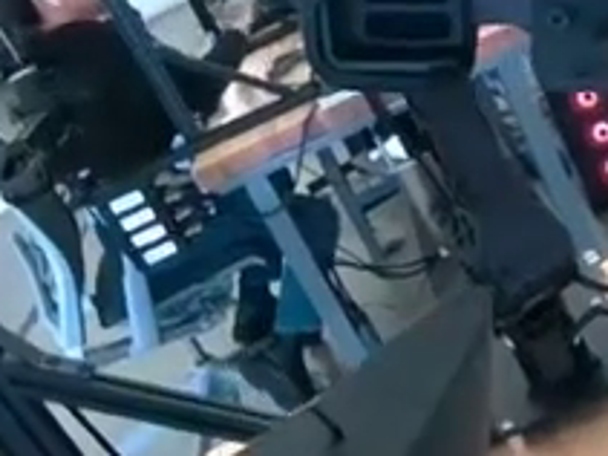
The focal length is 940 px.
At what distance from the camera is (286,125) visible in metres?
1.977

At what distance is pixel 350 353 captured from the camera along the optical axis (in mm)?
2185

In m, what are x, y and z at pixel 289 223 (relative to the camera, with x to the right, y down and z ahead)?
(-0.021, -0.011, 2.058)

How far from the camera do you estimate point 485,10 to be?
0.725 ft

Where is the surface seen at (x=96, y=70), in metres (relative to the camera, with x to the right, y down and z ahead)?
(-0.432, -0.345, 2.184)

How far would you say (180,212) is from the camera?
7.122ft

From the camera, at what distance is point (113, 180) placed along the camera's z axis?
2159 mm

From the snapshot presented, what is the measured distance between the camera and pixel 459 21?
0.230 meters

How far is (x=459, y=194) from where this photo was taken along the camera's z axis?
25.94 inches

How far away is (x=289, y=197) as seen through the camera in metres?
2.076

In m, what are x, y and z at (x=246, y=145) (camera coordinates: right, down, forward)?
(-0.107, -0.170, 1.994)

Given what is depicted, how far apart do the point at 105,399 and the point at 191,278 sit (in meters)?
1.543

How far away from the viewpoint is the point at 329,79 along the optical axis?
23.2cm

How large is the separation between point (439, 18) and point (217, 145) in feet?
6.130

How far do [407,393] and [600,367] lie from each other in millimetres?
674
